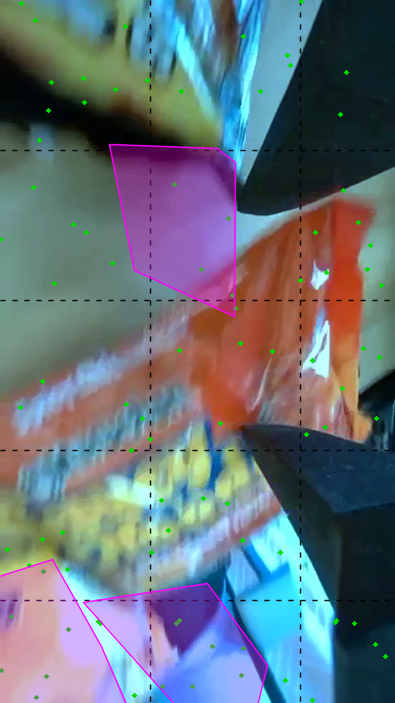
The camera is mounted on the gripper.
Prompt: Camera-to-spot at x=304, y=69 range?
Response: 0.065 m

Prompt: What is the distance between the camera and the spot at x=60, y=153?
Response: 0.089 m

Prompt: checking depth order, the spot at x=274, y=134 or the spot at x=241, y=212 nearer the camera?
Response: The spot at x=274, y=134

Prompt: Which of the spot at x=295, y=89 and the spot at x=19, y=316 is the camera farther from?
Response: The spot at x=19, y=316

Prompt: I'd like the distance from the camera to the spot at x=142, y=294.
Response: 0.118 m

